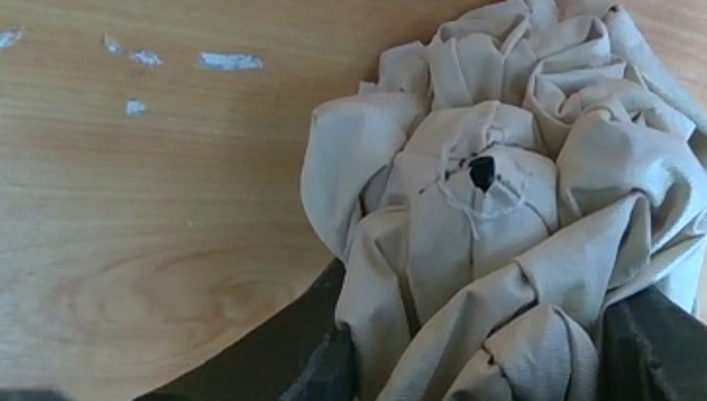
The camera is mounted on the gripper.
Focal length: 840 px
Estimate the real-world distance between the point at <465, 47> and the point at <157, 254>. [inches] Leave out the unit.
2.2
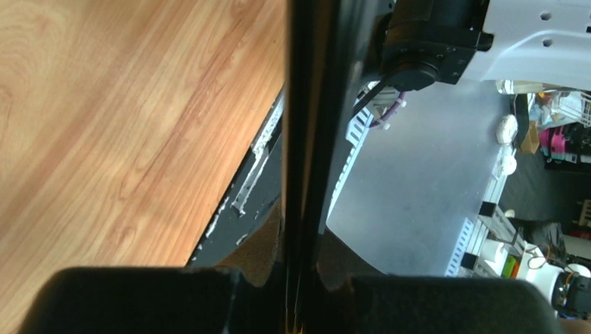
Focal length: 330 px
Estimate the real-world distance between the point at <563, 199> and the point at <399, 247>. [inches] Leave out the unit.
190.7
